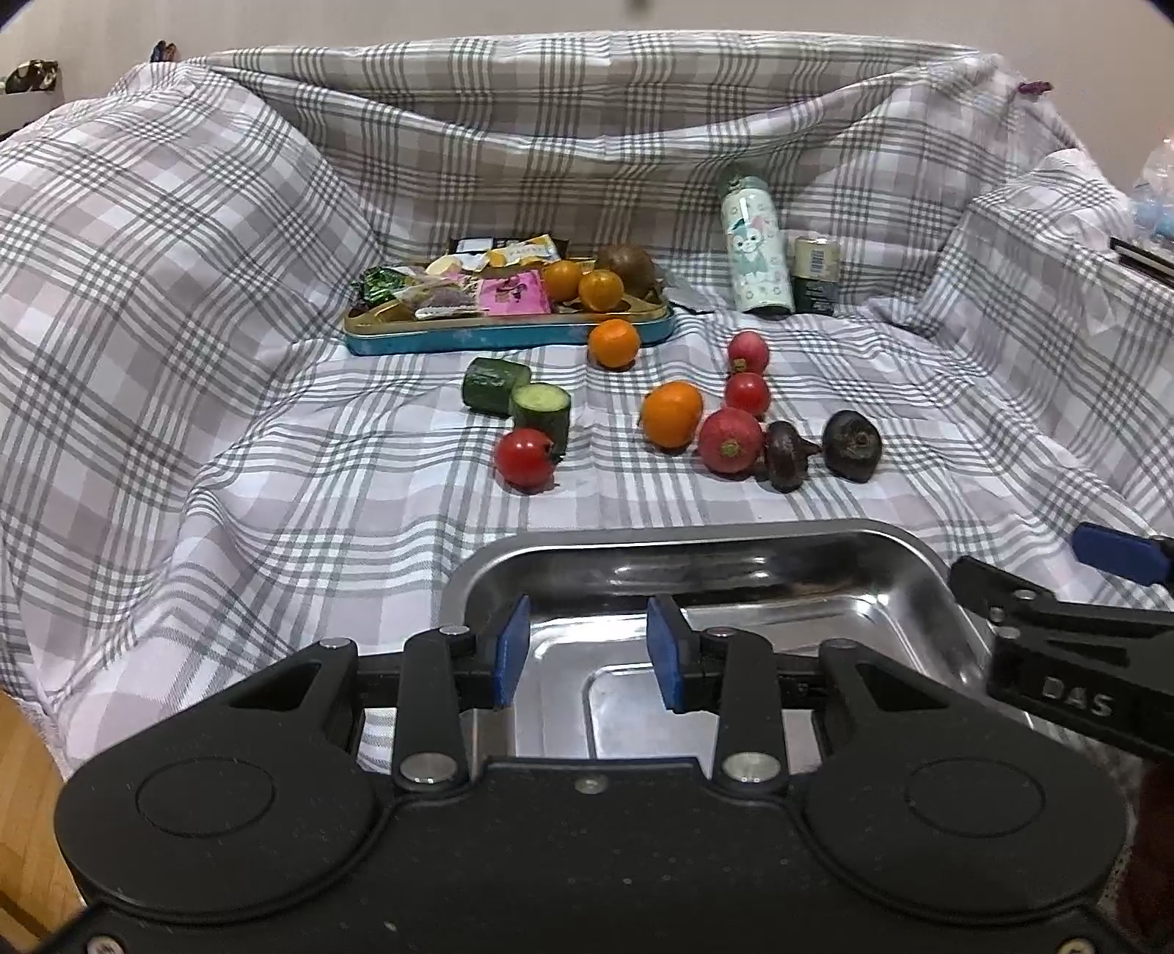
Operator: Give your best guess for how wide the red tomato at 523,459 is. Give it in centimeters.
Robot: 3.3
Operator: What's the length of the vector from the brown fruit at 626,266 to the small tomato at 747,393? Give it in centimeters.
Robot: 20.0
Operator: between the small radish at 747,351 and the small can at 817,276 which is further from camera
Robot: small can
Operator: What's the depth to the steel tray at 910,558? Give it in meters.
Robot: 0.258
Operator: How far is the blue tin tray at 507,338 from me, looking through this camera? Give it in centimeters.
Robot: 45.4
